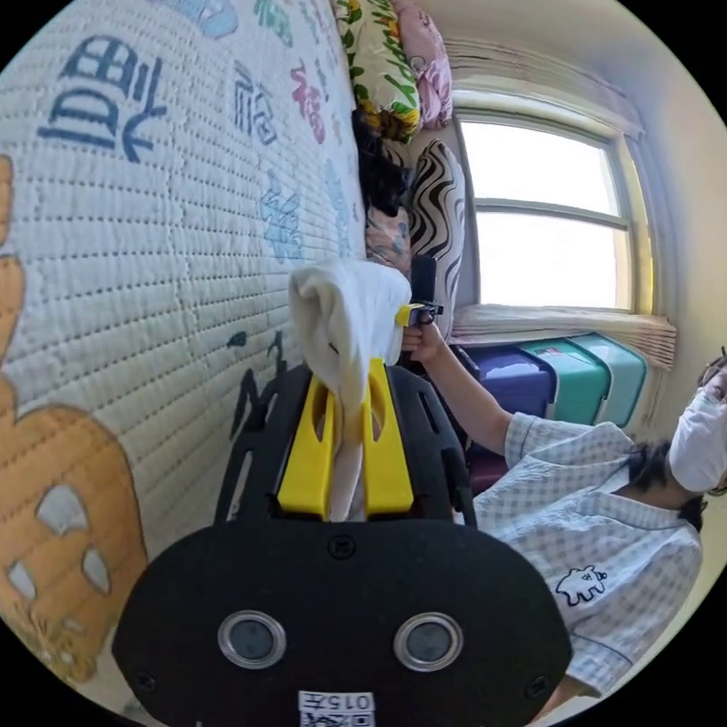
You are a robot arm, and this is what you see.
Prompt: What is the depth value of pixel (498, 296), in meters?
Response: Somewhere near 1.467 m.

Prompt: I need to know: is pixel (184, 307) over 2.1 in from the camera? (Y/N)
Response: Y.

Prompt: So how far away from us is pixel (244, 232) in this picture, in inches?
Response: Maybe 5.4 in.

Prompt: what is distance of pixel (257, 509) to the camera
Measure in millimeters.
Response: I'd estimate 58 mm.

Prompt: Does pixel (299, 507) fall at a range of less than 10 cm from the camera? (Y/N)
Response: Y.

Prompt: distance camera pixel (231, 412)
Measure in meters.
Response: Roughly 0.138 m.

